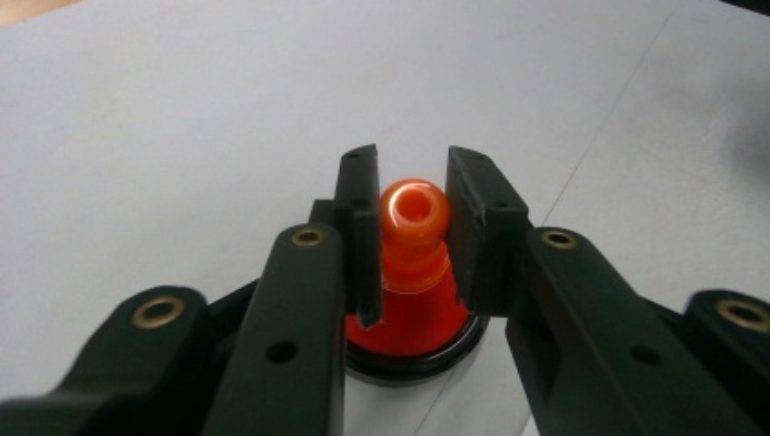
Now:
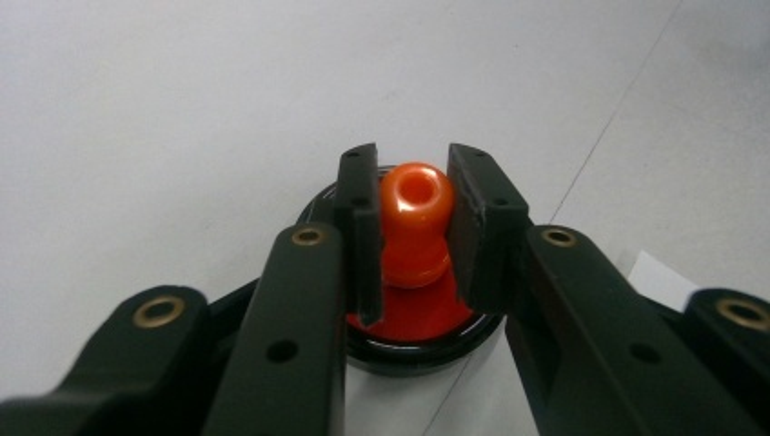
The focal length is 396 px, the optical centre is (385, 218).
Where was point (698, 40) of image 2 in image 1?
[662, 87]
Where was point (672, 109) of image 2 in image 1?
[637, 151]
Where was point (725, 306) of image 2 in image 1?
on the gripper
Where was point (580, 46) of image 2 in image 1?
[558, 88]
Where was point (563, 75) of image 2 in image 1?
[542, 115]
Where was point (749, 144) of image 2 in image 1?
[700, 185]
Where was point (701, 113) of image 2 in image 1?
[661, 155]
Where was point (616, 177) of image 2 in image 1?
[585, 212]
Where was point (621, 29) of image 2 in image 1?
[596, 74]
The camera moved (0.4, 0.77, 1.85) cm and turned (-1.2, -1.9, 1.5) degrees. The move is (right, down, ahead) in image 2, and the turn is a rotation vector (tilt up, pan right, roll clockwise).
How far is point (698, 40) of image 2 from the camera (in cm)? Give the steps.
Match in image 1: (662, 87)
Lens distortion: small
Corrected for the turn = (662, 87) rotated by (1.2, 1.9, -1.5) degrees = (680, 67)
Shift in y = 67 - 40 = 27 px
Pixels from centre = 67 - 218 = -151 px
Depth = (focal length × move down - pixels from centre × move ahead) / shift = (396 × 0.77 - (-151) × 1.85) / 27 = (304.92 - (-279.35)) / 27 = 584.27 / 27 = 21.6 cm
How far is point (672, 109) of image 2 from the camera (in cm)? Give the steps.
Match in image 1: (637, 151)
Lens distortion: small
Corrected for the turn = (637, 151) rotated by (1.2, 1.9, -1.5) degrees = (655, 134)
Shift in y = 134 - 109 = 25 px
Pixels from centre = 134 - 218 = -84 px
Depth = (focal length × move down - pixels from centre × move ahead) / shift = (396 × 0.77 - (-84) × 1.85) / 25 = (304.92 - (-155.4)) / 25 = 460.32 / 25 = 18.4 cm
